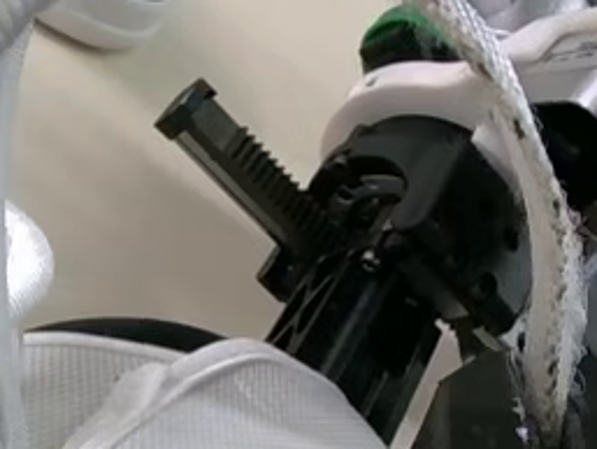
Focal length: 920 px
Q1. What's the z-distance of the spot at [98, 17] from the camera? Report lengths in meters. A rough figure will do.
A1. Roughly 0.31 m.

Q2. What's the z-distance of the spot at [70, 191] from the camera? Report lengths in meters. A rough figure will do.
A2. Roughly 0.27 m.

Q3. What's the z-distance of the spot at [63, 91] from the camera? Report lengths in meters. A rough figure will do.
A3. Roughly 0.30 m.

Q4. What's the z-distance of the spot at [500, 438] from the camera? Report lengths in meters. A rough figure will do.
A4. Roughly 0.07 m.

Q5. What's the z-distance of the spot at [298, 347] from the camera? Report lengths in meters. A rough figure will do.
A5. Roughly 0.19 m.

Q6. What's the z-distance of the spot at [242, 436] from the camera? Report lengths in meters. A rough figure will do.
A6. Roughly 0.14 m.

